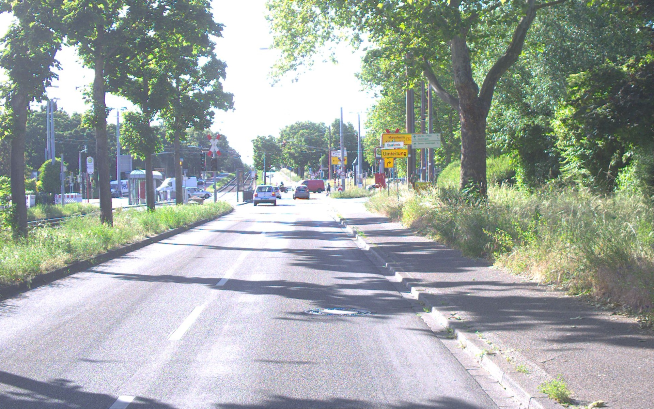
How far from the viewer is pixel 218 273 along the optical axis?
19237 mm

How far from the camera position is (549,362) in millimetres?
9263

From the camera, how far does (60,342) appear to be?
11.1 m

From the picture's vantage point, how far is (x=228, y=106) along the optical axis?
52.1 m

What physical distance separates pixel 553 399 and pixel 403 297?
7543 millimetres

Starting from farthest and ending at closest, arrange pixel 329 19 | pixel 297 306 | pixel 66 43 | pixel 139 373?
pixel 329 19, pixel 66 43, pixel 297 306, pixel 139 373

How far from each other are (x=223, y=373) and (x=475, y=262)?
37.7 ft

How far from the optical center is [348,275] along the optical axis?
62.1 feet

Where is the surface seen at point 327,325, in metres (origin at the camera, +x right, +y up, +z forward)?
(0.03, -1.32, 12.39)

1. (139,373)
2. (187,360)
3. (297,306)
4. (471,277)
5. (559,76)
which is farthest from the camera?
(559,76)

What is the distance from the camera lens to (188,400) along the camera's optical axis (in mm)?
8118

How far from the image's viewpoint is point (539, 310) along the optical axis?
12.8m

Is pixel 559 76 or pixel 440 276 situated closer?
pixel 440 276

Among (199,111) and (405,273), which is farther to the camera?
(199,111)

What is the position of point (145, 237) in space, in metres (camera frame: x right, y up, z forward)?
(-4.37, -0.90, 28.55)

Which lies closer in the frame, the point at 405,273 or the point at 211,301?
the point at 211,301

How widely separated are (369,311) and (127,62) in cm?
2100

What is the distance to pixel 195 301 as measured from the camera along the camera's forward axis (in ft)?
48.5

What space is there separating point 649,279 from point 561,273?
462cm

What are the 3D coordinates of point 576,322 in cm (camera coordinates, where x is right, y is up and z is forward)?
(250, -121, 1159)

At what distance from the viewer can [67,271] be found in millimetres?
19169

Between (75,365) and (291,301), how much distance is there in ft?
17.5

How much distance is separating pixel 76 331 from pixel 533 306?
5.04m
